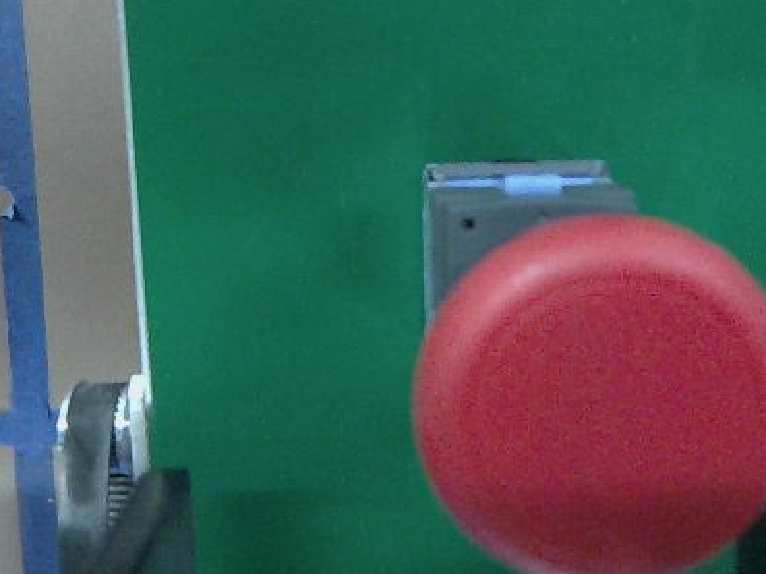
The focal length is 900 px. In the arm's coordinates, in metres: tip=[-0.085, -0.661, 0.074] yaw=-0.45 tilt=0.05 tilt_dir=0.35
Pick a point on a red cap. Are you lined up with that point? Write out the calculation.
Red cap: pixel (604, 404)
Where the gripper would land: (457, 475)
Error right in the picture: about 0.011 m
Error up in the picture: about 0.034 m
Picture right, in the arm's axes = (cos(yaw), sin(yaw)) = (cos(-0.45), sin(-0.45)) = (0.900, -0.435)
Picture up, in the arm's axes = (-sin(yaw), cos(yaw)) = (0.435, 0.900)
Move = error right * picture right + error up * picture up = 0.011 * (0.900, -0.435) + 0.034 * (0.435, 0.900) = (0.025, 0.026) m
Target = tip + move = (-0.085, -0.661) + (0.025, 0.026) = (-0.060, -0.635) m
Length of the move = sqrt(0.025^2 + 0.026^2) = 0.036 m
Lined up (within 0.02 m)? 0.036 >= 0.02, so no
